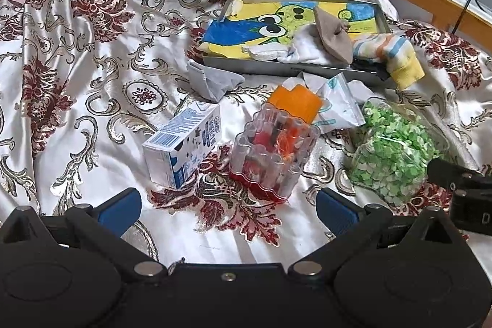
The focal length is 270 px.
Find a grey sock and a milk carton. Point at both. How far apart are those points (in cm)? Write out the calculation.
Grey sock: at (210, 81), depth ≈ 40.1 cm
Milk carton: at (182, 143), depth ≈ 28.0 cm
Gap across the image ≈ 8.6 cm
Depth gap = 40.1 − 28.0 = 12.1 cm
Straight-line distance = √(gap across the image² + depth gap²) = √(8.6² + 12.1²) = 14.8 cm
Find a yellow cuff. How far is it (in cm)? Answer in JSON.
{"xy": [407, 72], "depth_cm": 36.0}
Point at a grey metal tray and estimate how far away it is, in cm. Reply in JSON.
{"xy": [255, 66], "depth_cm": 46.1}
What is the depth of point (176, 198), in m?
0.266
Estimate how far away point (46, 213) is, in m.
0.229
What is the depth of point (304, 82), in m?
0.431
